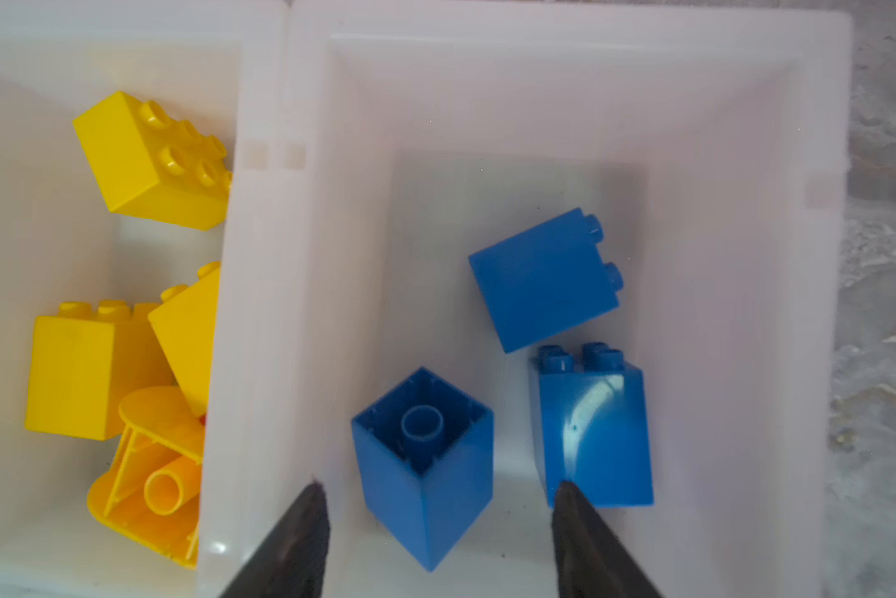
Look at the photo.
After a 180-degree roll of the camera about its lens axis, is the yellow lego located at (159, 171) pictured to the right or left of the small blue brick located at (548, 286)? right
If the yellow lego located at (159, 171) tows the small blue brick located at (548, 286) behind it, which way is the pair heading in the image, left or right? left
Turn this photo upside down. Is the gripper then to the right or left of the yellow brick located at (184, 317)? left
